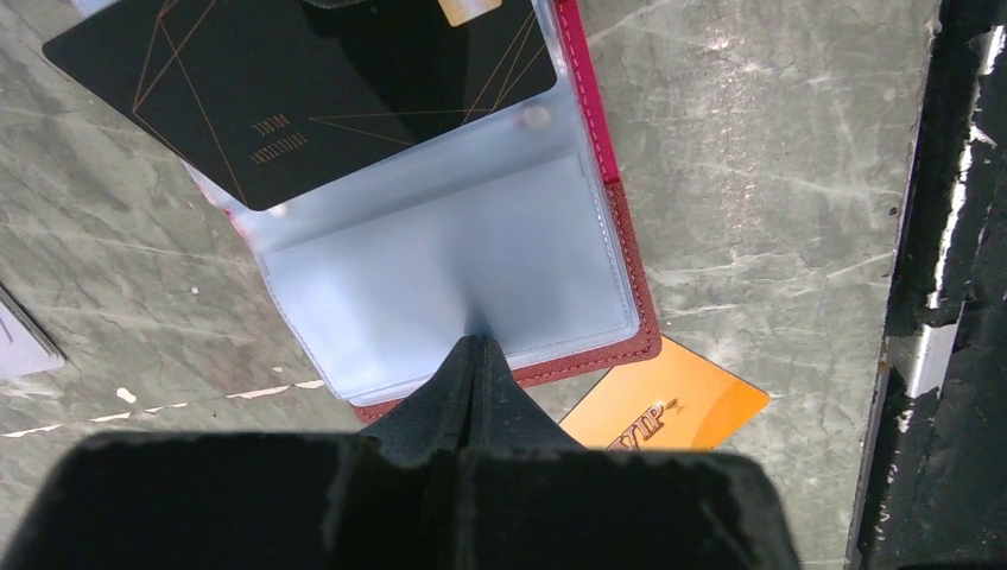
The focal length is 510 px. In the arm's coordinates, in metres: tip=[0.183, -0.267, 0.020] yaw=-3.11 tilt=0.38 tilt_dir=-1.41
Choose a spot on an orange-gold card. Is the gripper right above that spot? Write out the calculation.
Orange-gold card: at (669, 403)
Spot straight below the gripper: (485, 323)
Gap right in the picture ≈ 0.062 m
Gap up in the picture ≈ -0.031 m
Picture right, in the arm's axes = (cos(yaw), sin(yaw)) = (cos(-3.11), sin(-3.11)) = (-1.000, -0.032)
Picture up, in the arm's axes = (-sin(yaw), cos(yaw)) = (0.032, -1.000)
Move = gap right × picture right + gap up × picture up = 0.062 × (-1.000, -0.032) + (-0.031) × (0.032, -1.000) = (-0.063, 0.029) m
Goal = tip + move = (0.183, -0.267) + (-0.063, 0.029) = (0.120, -0.238) m
Length of the move = √((-0.063)² + 0.029²) = 0.069 m
Lined up (within 0.02 m)? 0.069 ≥ 0.02, so no
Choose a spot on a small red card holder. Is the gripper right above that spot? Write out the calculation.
Small red card holder: at (638, 349)
Spot straight below the gripper: (485, 323)
Gap right in the picture ≈ 0.049 m
Gap up in the picture ≈ -0.008 m
Picture right, in the arm's axes = (cos(yaw), sin(yaw)) = (cos(-3.11), sin(-3.11)) = (-1.000, -0.032)
Picture up, in the arm's axes = (-sin(yaw), cos(yaw)) = (0.032, -1.000)
Move = gap right × picture right + gap up × picture up = 0.049 × (-1.000, -0.032) + (-0.008) × (0.032, -1.000) = (-0.049, 0.006) m
Goal = tip + move = (0.183, -0.267) + (-0.049, 0.006) = (0.134, -0.261) m
Length of the move = √((-0.049)² + 0.006²) = 0.049 m
Lined up (within 0.02 m)? 0.049 ≥ 0.02, so no
